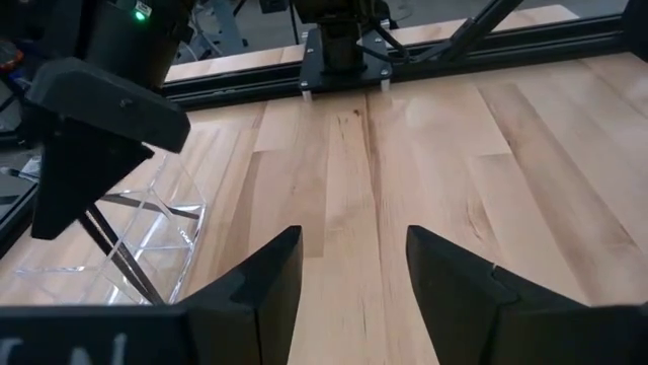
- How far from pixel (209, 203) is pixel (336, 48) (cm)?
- ~25.0 cm
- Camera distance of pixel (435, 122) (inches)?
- ~14.6 in
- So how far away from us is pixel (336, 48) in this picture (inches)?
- ~16.5 in
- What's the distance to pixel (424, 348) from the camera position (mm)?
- ~210 mm
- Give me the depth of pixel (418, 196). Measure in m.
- ~0.300 m
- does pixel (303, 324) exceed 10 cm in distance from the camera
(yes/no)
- Yes
